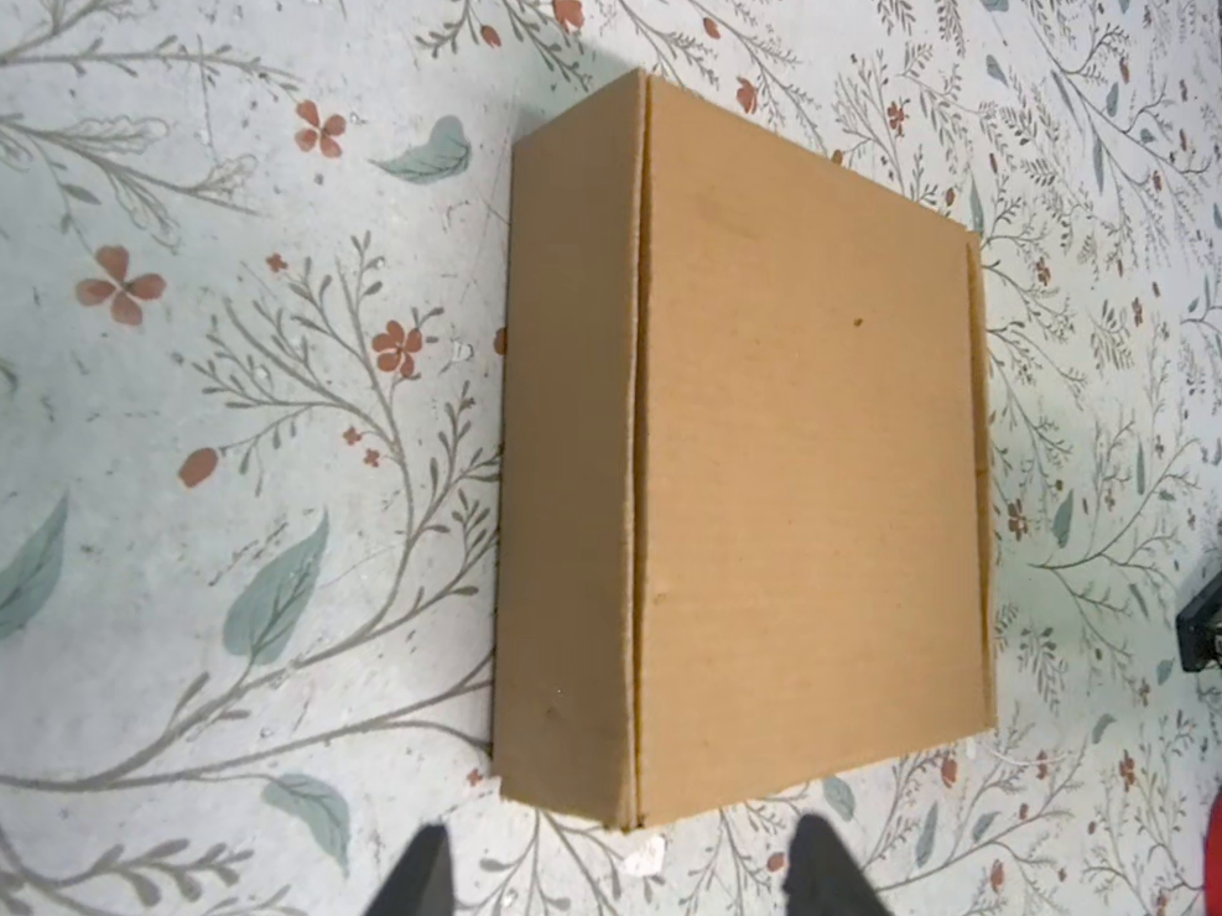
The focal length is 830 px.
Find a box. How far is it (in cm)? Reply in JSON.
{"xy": [745, 394], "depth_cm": 19.4}
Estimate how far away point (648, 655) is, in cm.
16.8
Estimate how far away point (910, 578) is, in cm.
23.1
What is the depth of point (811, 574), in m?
0.203
